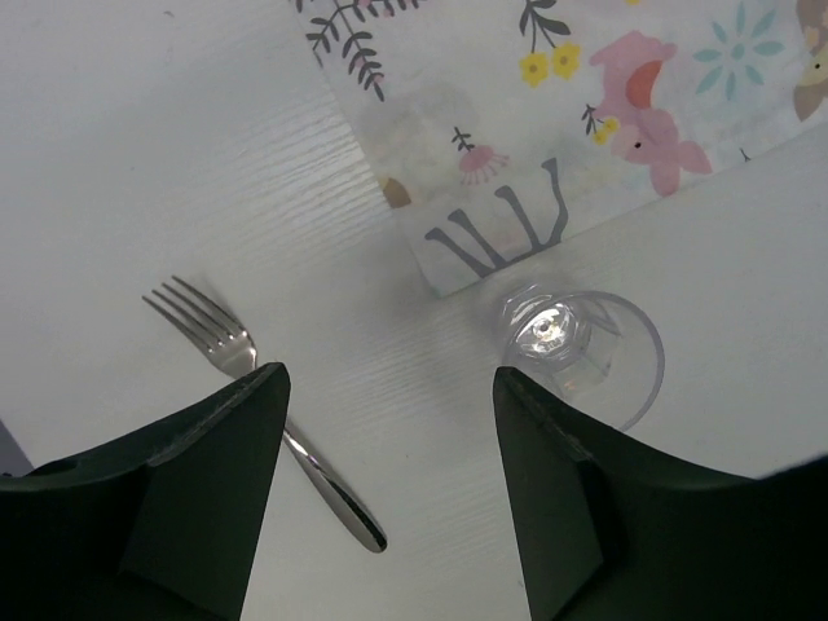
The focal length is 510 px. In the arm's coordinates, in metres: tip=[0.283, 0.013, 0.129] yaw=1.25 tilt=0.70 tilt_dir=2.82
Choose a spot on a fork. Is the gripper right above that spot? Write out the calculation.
Fork: at (245, 355)
Spot straight below the gripper: (400, 310)
Error right in the image ~ -0.082 m
Error up in the image ~ -0.025 m
Image right, in the arm's axes = (cos(yaw), sin(yaw)) = (cos(1.25), sin(1.25)) = (0.315, 0.949)
Image up, in the arm's axes = (-sin(yaw), cos(yaw)) = (-0.949, 0.315)
Move = error right * image right + error up * image up = -0.082 * (0.315, 0.949) + (-0.025) * (-0.949, 0.315) = (-0.002, -0.086) m
Goal = tip + move = (0.283, 0.013) + (-0.002, -0.086) = (0.281, -0.073) m
Distance to move = sqrt((-0.002)**2 + (-0.086)**2) = 0.086 m
Lined up (within 0.02 m)? 0.086 >= 0.02, so no
